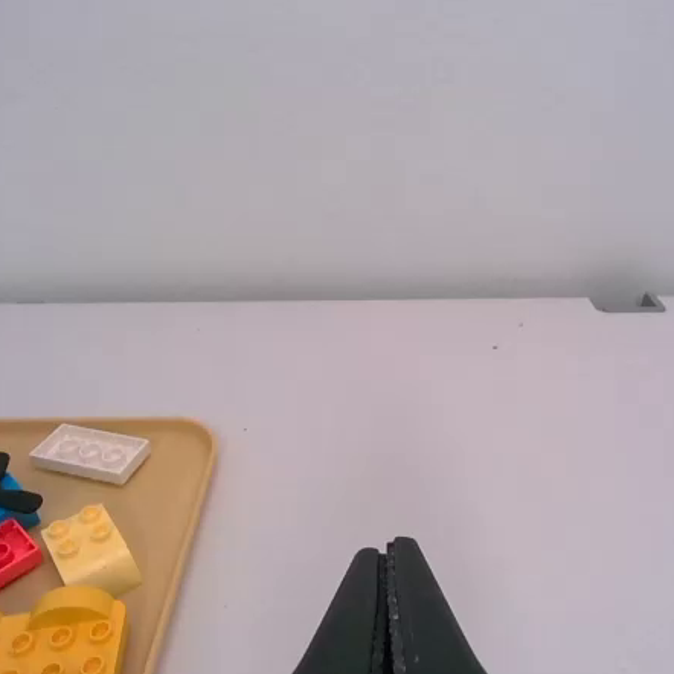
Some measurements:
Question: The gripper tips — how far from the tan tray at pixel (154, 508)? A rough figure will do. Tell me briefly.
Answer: The tan tray at pixel (154, 508) is 11 in away.

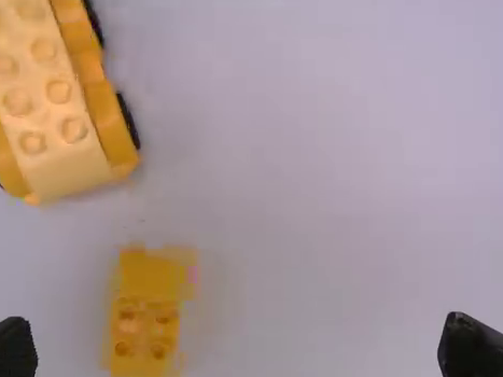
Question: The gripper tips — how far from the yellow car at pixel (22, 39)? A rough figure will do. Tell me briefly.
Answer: The yellow car at pixel (22, 39) is 5 in away.

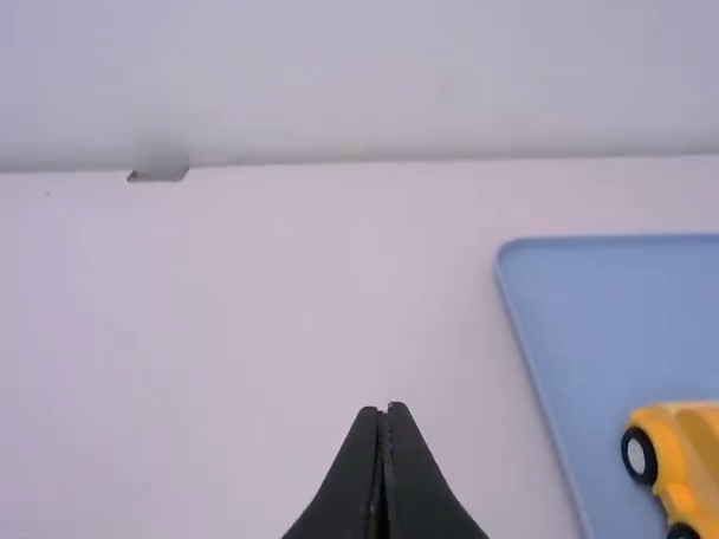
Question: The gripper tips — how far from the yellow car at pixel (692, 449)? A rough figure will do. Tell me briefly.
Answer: The yellow car at pixel (692, 449) is 8 in away.

